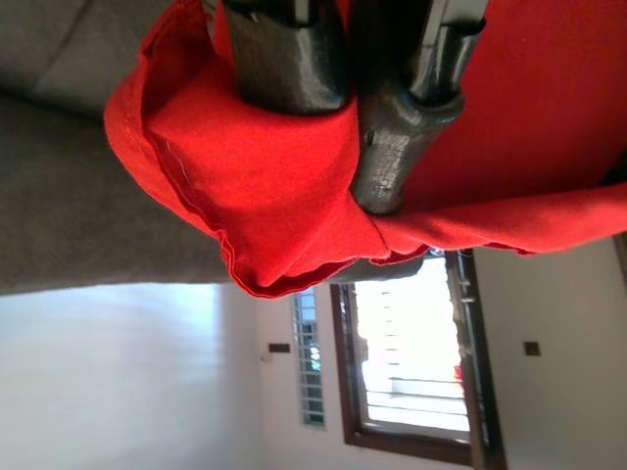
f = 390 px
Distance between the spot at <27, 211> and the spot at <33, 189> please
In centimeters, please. 2.4
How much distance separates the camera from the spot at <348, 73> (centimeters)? 5.8
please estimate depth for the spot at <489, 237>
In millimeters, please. 91
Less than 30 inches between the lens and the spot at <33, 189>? yes
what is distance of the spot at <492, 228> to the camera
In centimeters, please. 9.0
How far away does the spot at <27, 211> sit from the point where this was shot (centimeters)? 40.0
